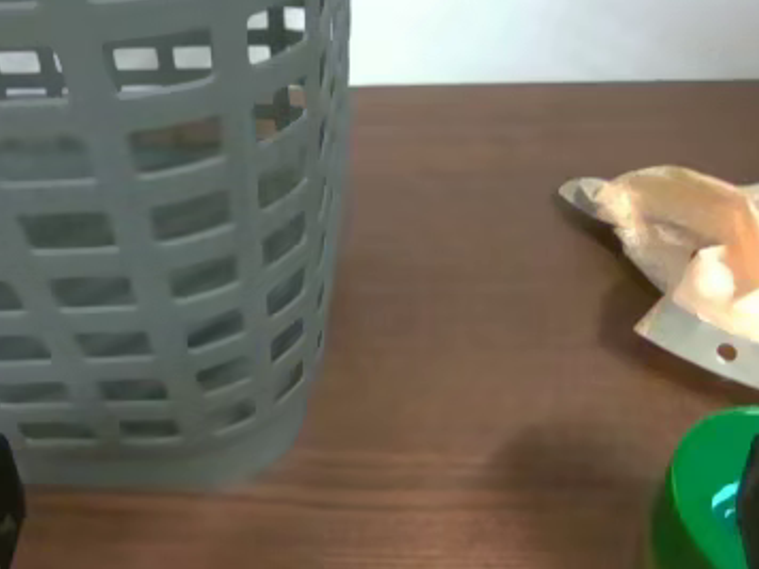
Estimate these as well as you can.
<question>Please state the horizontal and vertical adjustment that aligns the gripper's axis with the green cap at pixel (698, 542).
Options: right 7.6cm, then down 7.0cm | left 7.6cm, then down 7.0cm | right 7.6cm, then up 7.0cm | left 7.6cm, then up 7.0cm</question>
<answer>right 7.6cm, then down 7.0cm</answer>
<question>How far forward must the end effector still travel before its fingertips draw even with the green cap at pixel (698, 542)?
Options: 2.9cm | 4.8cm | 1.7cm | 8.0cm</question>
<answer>4.8cm</answer>
